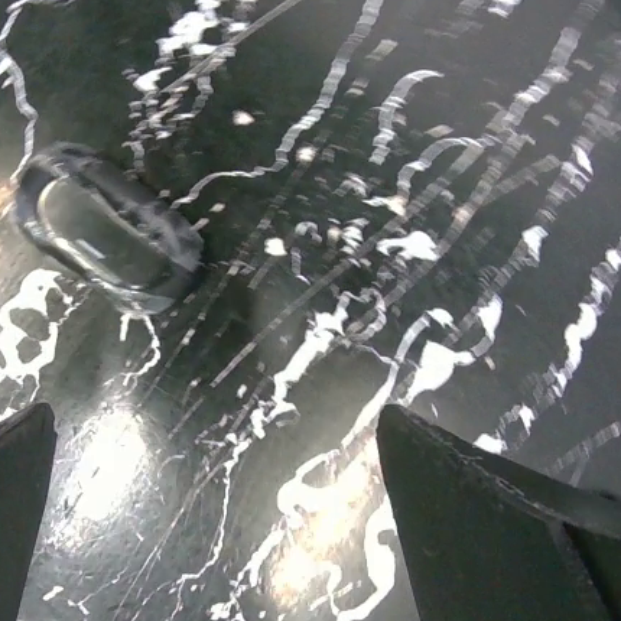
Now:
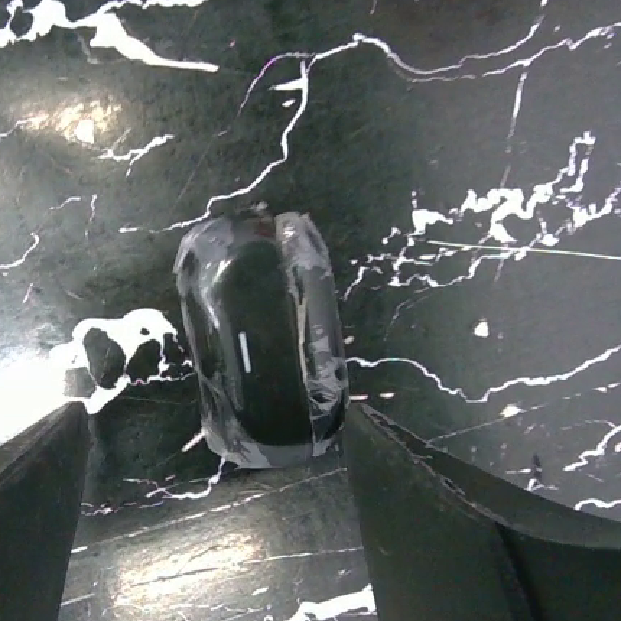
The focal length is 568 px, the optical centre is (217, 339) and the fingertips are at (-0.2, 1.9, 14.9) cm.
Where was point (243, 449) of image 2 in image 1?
[143, 304]
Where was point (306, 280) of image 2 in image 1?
[88, 175]
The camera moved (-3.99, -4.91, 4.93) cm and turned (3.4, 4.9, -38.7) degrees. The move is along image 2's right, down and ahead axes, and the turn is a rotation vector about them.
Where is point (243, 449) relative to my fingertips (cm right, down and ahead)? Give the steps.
Match in image 1: (143, 304)
Lens distortion: small
Without the rotation = (143, 304) rotated by (-3.4, -4.9, 38.7) degrees = (125, 280)
Parallax in y = 280 - 449 = -169 px
Pixels from centre = 280 - 339 = -59 px
Depth = (focal length * move down - pixels from centre * move ahead) / parallax = (568 * (-4.91) - (-59) * 4.93) / (-169) = (-2788.88 - (-290.87)) / (-169) = -2498.01 / (-169) = 14.8 cm
Right of the camera = (x - centre x) * depth / focal length = (243 - 217) * 14.8 / 568 = 0.7 cm
Down from the camera = (y - centre y) * depth / focal length = (449 - 339) * 14.8 / 568 = 2.9 cm
Offset = (right, down, depth) - fingertips = (0.7, 2.9, 14.8) - (-0.2, 1.9, 14.9) = (0.9, 1.0, -0.1) cm
Between the fingers? yes
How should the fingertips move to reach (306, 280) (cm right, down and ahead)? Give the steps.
Match in image 1: (88, 175)
Lens distortion: small
Without the rotation = (88, 175) rotated by (-3.4, -4.9, 38.7) degrees = (163, 147)
Parallax in x = 163 - 306 = -143 px
Pixels from centre = 163 - 217 = -54 px
Depth = (focal length * move right - pixels from centre * move ahead) / parallax = (568 * (-3.99) - (-54) * 4.93) / (-143) = (-2266.32 - (-266.22)) / (-143) = -2000.1 / (-143) = 14.0 cm
Right of the camera = (x - centre x) * depth / focal length = (306 - 217) * 14.0 / 568 = 2.2 cm
Down from the camera = (y - centre y) * depth / focal length = (280 - 339) * 14.0 / 568 = -1.5 cm
Offset = (right, down, depth) - fingertips = (2.2, -1.5, 14.0) - (-0.2, 1.9, 14.9) = (2.4, -3.4, -0.9) cm
Between the fingers? no
